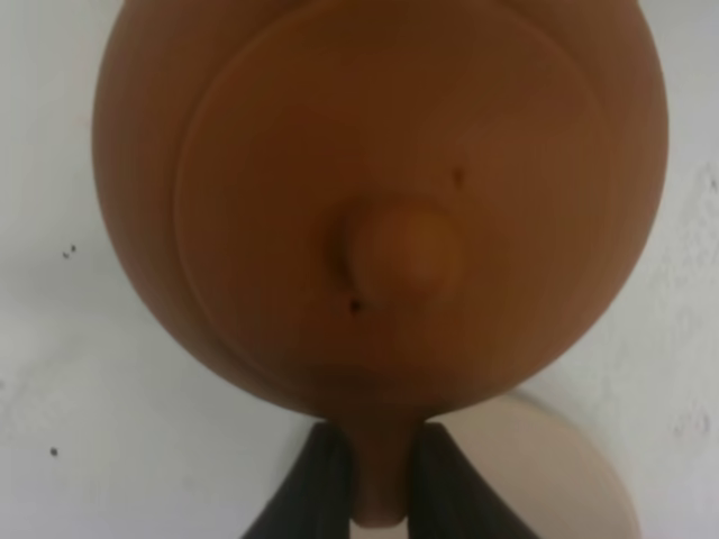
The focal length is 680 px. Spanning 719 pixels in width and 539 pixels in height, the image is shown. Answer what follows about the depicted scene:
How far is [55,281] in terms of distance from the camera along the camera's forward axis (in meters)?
0.23

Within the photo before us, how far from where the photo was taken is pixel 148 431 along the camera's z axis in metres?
0.24

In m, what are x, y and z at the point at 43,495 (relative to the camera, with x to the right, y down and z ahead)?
(-0.116, 0.084, 0.253)

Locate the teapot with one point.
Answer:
(382, 202)

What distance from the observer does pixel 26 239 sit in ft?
0.74

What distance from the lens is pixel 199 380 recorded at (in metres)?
0.23

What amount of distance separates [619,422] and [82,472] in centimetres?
18.6

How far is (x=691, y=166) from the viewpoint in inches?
7.63

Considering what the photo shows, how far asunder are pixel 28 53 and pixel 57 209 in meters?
0.05

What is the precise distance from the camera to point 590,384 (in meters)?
0.22

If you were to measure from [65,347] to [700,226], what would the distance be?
20.5 cm

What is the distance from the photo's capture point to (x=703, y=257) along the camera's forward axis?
0.20 m

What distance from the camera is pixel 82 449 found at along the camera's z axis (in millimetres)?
245

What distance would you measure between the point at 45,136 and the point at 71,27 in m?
0.04

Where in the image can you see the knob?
(399, 248)

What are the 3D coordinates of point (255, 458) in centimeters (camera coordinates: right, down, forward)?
(-3.5, 6.6, 23.5)
